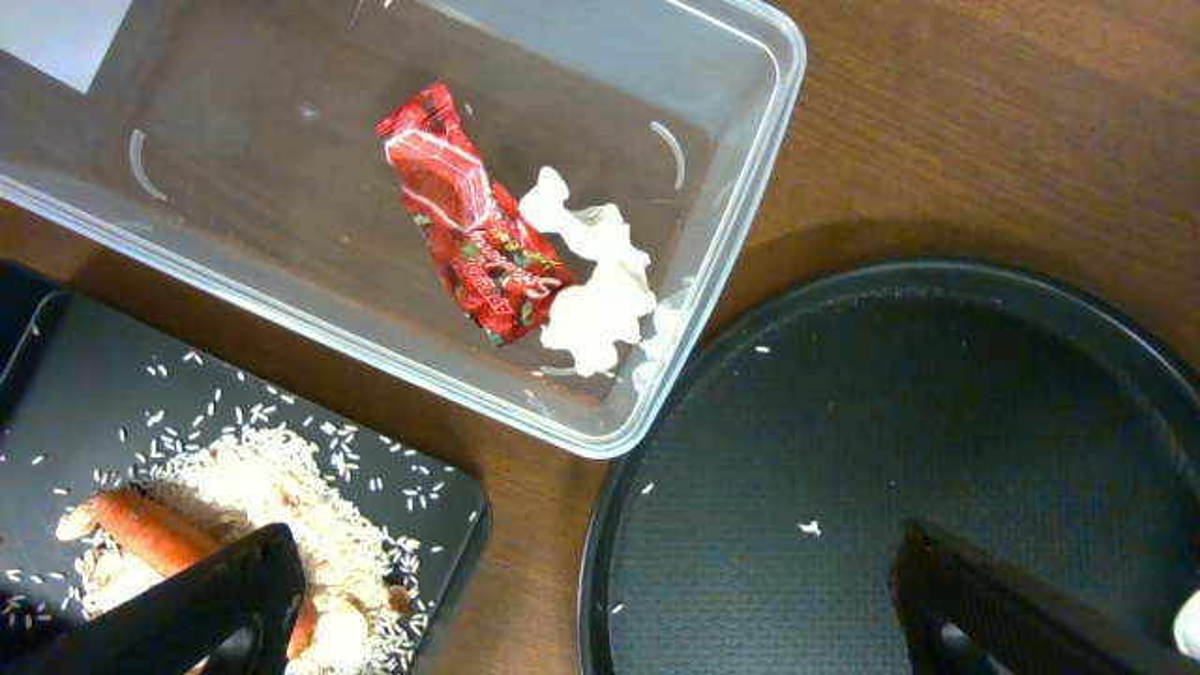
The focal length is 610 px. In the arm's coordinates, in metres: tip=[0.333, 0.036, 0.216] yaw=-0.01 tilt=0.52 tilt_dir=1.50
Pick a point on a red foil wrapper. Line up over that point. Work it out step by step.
Red foil wrapper: pixel (507, 274)
Going straight down, the gripper lands at: (585, 453)
Error right in the picture: about -0.040 m
Error up in the picture: about 0.080 m
Picture right, in the arm's axes = (cos(yaw), sin(yaw)) = (cos(-0.01), sin(-0.01)) = (1.000, -0.010)
Picture up, in the arm's axes = (-sin(yaw), cos(yaw)) = (0.010, 1.000)
Move = error right * picture right + error up * picture up = -0.040 * (1.000, -0.010) + 0.080 * (0.010, 1.000) = (-0.039, 0.080) m
Target = tip + move = (0.333, 0.036) + (-0.039, 0.080) = (0.294, 0.116) m
Length of the move = sqrt((-0.039)^2 + 0.080^2) = 0.089 m
Lined up to begin with (within 0.02 m)? 0.089 >= 0.02, so no
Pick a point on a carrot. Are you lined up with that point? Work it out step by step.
Carrot: pixel (147, 527)
Going straight down, the gripper lands at: (585, 453)
Error right in the picture: about -0.210 m
Error up in the picture: about -0.047 m
Picture right, in the arm's axes = (cos(yaw), sin(yaw)) = (cos(-0.01), sin(-0.01)) = (1.000, -0.010)
Picture up, in the arm's axes = (-sin(yaw), cos(yaw)) = (0.010, 1.000)
Move = error right * picture right + error up * picture up = -0.210 * (1.000, -0.010) + (-0.047) * (0.010, 1.000) = (-0.210, -0.045) m
Target = tip + move = (0.333, 0.036) + (-0.210, -0.045) = (0.123, -0.009) m
Length of the move = sqrt((-0.210)^2 + (-0.045)^2) = 0.215 m
Lined up (within 0.02 m)? 0.215 >= 0.02, so no
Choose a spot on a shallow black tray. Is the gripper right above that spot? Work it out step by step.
Shallow black tray: pixel (934, 390)
Going straight down, the gripper lands at: (585, 453)
Error right in the picture: about 0.189 m
Error up in the picture: about 0.023 m
Picture right, in the arm's axes = (cos(yaw), sin(yaw)) = (cos(-0.01), sin(-0.01)) = (1.000, -0.010)
Picture up, in the arm's axes = (-sin(yaw), cos(yaw)) = (0.010, 1.000)
Move = error right * picture right + error up * picture up = 0.189 * (1.000, -0.010) + 0.023 * (0.010, 1.000) = (0.189, 0.021) m
Target = tip + move = (0.333, 0.036) + (0.189, 0.021) = (0.522, 0.057) m
Length of the move = sqrt(0.189^2 + 0.021^2) = 0.190 m
Lined up (within 0.02 m)? 0.190 >= 0.02, so no
